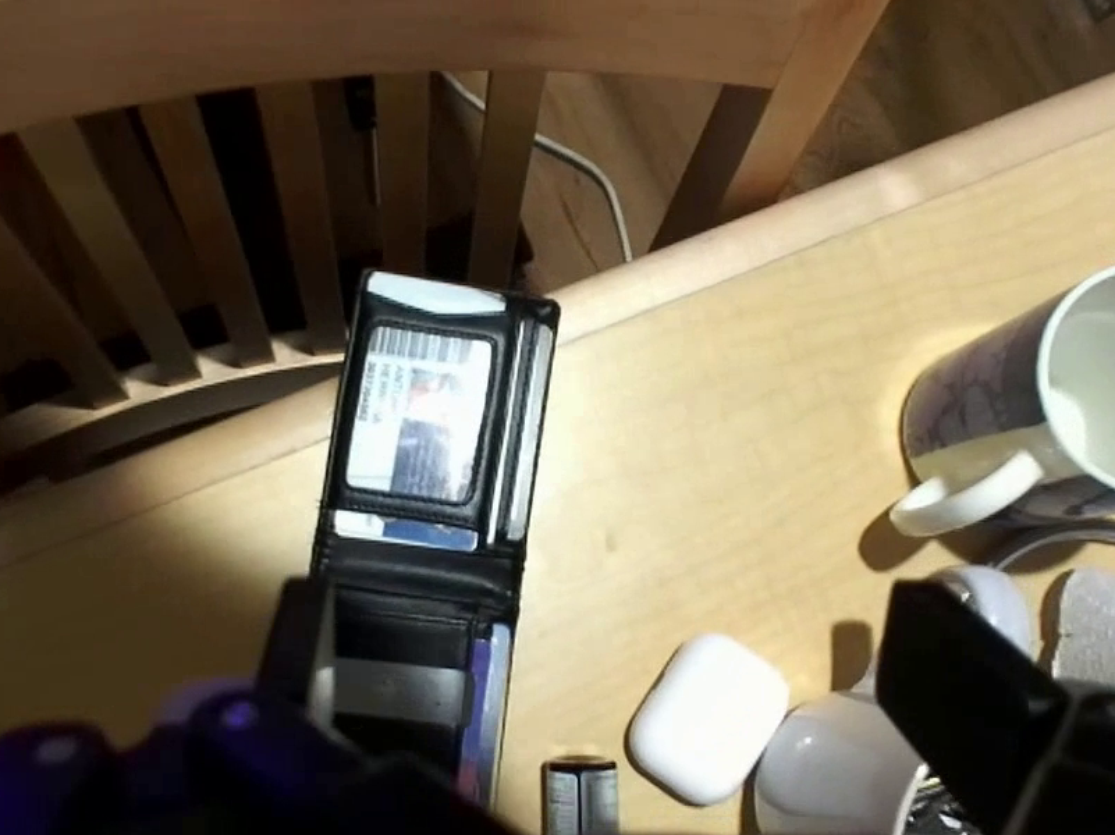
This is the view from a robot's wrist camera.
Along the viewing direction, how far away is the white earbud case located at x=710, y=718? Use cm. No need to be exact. Roughly 39cm
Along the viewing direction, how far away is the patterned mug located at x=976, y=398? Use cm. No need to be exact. Roughly 37cm
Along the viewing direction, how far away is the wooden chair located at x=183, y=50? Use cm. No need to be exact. Roughly 35cm
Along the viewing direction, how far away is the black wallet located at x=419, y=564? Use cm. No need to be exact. Roughly 39cm
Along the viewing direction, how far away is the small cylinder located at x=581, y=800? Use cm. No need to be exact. Roughly 37cm
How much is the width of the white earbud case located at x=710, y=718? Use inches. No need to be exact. Roughly 2in
